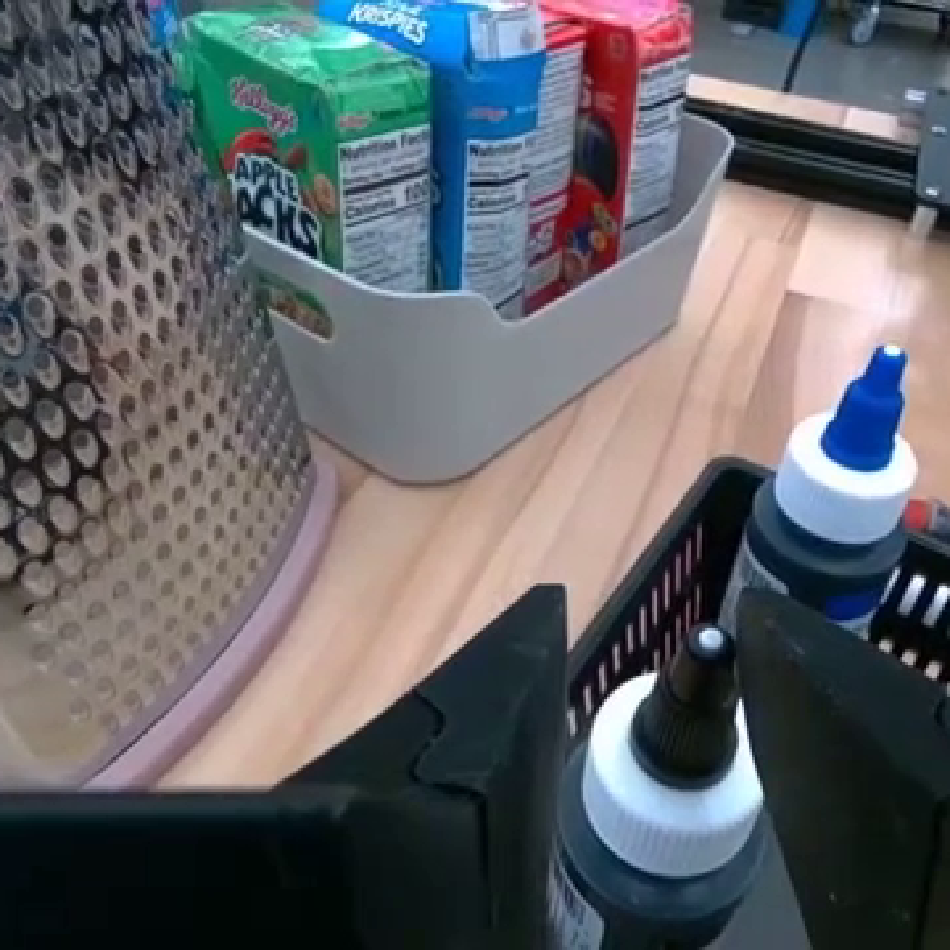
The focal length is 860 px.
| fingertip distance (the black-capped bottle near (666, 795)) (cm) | 2.7 |
